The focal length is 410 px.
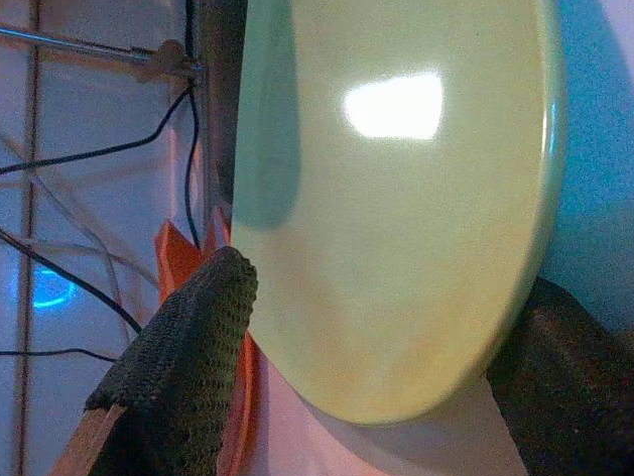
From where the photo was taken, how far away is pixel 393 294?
126mm

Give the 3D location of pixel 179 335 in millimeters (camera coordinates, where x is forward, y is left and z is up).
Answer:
(69, 23, -16)

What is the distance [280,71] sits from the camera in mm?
225

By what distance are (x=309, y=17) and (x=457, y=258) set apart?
0.474 feet

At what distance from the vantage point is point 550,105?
0.216ft

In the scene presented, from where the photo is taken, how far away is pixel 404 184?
0.407ft

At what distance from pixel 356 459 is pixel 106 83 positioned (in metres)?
0.553

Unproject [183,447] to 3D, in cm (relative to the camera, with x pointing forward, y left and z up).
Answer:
(6.6, 2.1, -3.4)

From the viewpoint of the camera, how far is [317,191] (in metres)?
0.186

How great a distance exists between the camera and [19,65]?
491 mm

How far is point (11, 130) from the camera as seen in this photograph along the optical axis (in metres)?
0.477

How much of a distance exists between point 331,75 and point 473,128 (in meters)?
0.095

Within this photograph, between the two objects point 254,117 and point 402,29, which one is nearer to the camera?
point 402,29

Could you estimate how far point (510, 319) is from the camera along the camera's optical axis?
0.077 metres

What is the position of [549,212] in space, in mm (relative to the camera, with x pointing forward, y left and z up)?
(70, -41, 4)

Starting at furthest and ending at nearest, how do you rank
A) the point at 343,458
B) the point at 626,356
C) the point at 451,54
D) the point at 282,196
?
the point at 282,196 → the point at 343,458 → the point at 451,54 → the point at 626,356

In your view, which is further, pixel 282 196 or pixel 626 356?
pixel 282 196

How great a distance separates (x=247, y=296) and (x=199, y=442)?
0.036 meters

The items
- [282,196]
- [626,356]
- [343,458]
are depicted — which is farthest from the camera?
[282,196]

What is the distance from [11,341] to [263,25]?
442 mm

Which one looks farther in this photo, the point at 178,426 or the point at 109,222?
the point at 109,222

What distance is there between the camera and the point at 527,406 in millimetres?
74

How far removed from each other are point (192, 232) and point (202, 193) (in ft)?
0.195
